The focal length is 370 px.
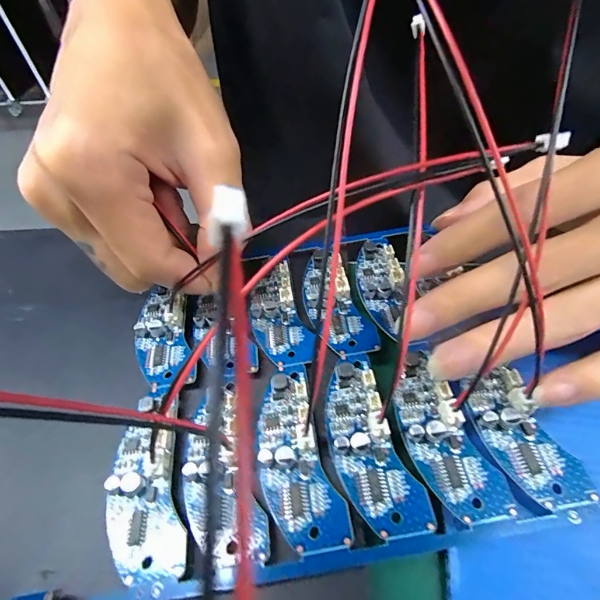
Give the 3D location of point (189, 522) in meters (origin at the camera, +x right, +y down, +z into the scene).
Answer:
(-0.036, 0.072, 0.124)

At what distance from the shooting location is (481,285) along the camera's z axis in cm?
13.2

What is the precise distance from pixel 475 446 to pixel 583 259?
74 millimetres

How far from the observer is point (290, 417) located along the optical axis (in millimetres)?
141

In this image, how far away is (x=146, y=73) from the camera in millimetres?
130

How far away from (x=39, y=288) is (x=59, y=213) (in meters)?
0.11

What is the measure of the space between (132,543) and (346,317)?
0.364 ft

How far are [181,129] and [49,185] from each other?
4.7 cm

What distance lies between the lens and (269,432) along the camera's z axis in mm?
139

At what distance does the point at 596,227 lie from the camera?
12.6 cm

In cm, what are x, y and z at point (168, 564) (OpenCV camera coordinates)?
(-4.1, 8.1, 11.8)

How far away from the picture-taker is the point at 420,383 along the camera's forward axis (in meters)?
0.14

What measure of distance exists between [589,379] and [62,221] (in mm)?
184

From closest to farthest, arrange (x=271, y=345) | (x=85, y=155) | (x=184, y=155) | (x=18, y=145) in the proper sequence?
(x=85, y=155) < (x=184, y=155) < (x=271, y=345) < (x=18, y=145)

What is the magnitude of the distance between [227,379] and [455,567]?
0.10 meters

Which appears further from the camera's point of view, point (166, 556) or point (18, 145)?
point (18, 145)

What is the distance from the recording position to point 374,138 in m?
0.19

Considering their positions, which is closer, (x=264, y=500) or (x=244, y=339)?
(x=264, y=500)

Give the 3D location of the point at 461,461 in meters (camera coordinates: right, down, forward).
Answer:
(0.054, 0.054, 0.126)

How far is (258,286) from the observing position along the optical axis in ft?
0.60

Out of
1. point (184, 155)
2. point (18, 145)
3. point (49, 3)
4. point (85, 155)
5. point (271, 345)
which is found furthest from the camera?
point (18, 145)

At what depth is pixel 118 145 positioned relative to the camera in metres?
0.12

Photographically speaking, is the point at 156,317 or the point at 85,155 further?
the point at 156,317
